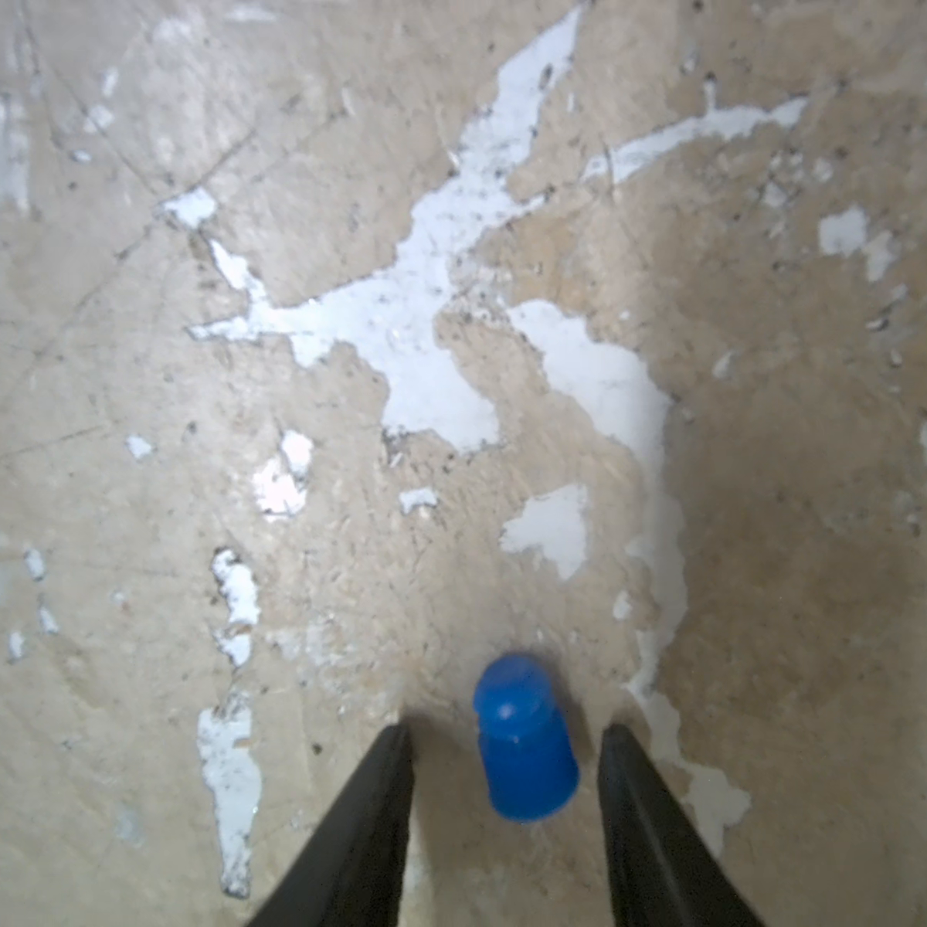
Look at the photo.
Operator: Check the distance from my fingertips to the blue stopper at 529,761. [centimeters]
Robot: 1.0 centimeters
